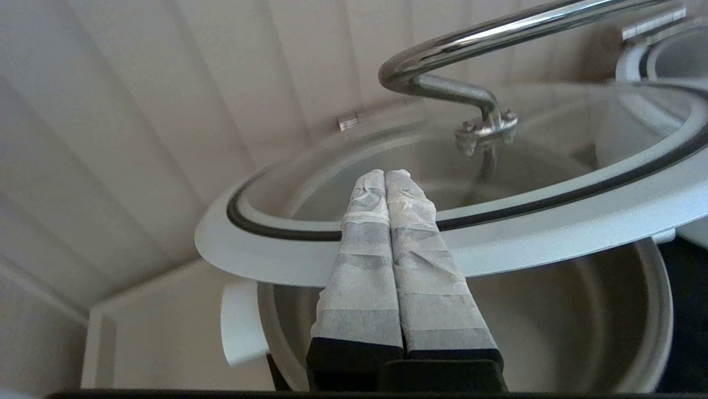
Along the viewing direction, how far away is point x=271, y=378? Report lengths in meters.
0.380 m
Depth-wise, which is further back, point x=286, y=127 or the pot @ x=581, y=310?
Point x=286, y=127
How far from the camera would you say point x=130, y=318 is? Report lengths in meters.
0.459 m
